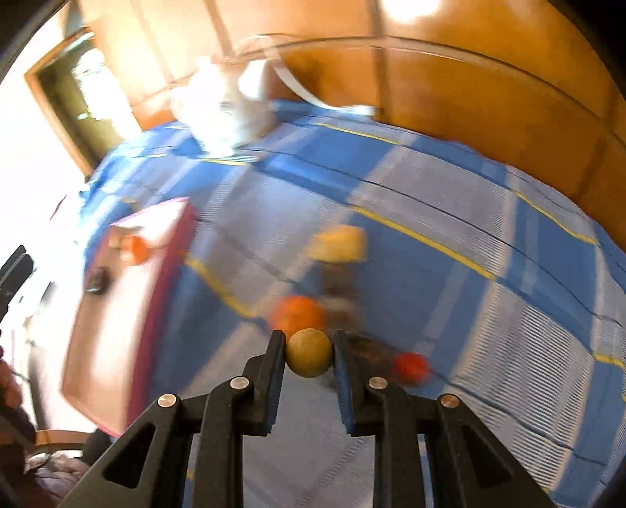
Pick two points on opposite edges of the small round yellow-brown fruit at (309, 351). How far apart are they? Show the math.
True size ≈ 2.4 cm
Endpoints: (309, 328), (309, 378)
Size in pixels = 378 − 328 = 50 px
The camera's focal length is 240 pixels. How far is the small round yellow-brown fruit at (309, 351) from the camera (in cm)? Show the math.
Depth = focal length × true size / size in pixels = 240 × 2.4 / 50 = 11.5 cm
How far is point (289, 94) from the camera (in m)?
0.43
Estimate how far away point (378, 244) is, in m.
0.23
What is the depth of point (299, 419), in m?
0.16
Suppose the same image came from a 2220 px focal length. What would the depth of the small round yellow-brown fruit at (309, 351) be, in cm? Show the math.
Depth = focal length × true size / size in pixels = 2220 × 2.4 / 50 = 106.6 cm
